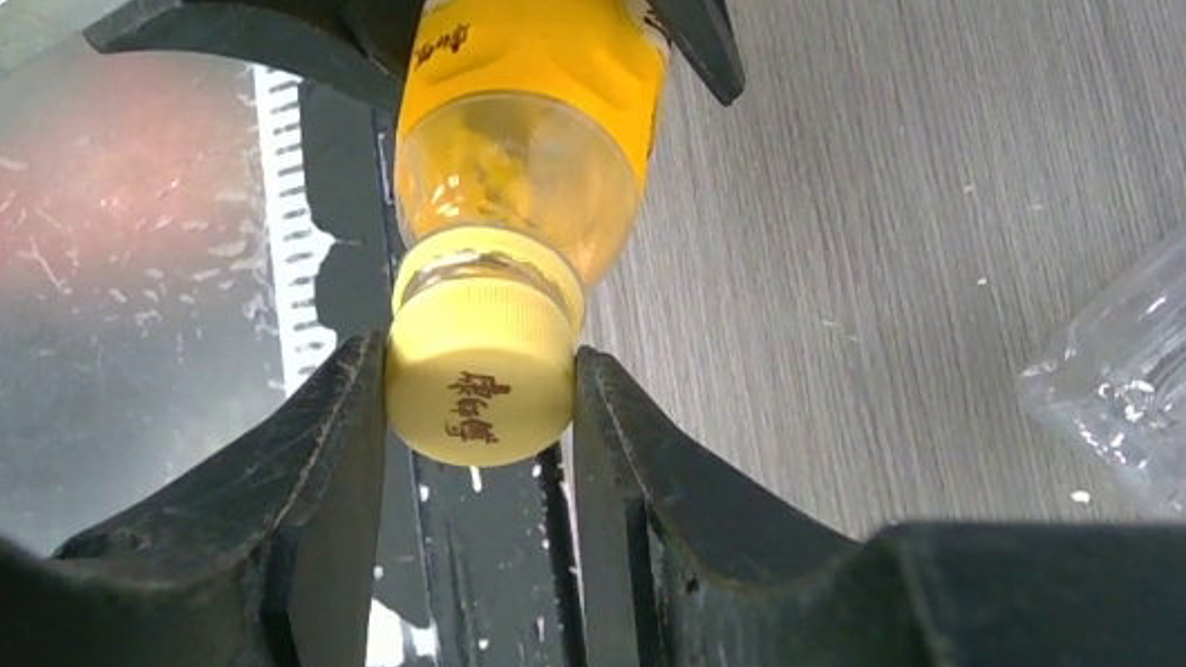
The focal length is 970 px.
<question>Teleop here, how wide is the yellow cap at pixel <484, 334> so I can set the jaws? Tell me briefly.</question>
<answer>I'd estimate 1.1 inches.</answer>
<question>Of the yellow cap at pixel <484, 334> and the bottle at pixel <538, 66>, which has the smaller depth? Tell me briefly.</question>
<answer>The yellow cap, by the look of it.</answer>
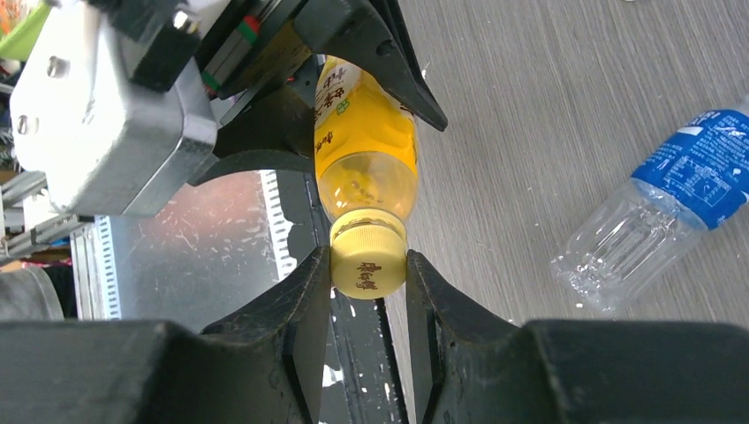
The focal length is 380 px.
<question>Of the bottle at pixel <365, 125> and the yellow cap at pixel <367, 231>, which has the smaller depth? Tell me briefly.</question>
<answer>The yellow cap, by the look of it.</answer>
